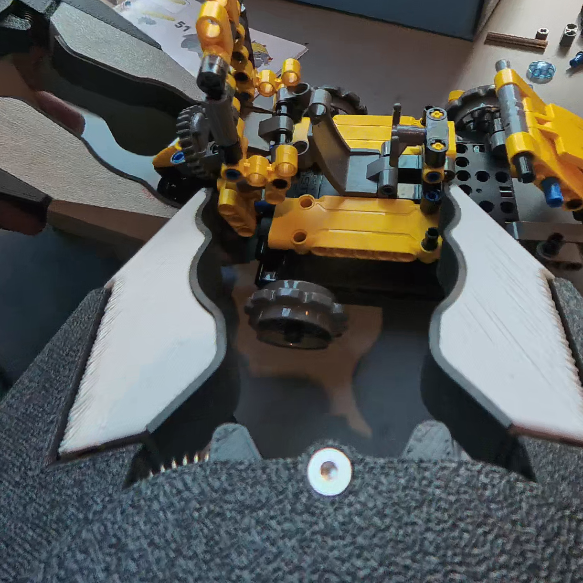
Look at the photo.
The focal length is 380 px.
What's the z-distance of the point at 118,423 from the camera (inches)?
2.7 inches
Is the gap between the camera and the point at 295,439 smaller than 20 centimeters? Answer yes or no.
yes
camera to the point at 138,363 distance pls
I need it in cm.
7.7 centimeters
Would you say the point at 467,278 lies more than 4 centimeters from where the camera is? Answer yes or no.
yes
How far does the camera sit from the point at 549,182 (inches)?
4.3 inches
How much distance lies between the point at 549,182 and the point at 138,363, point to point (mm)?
123 millimeters
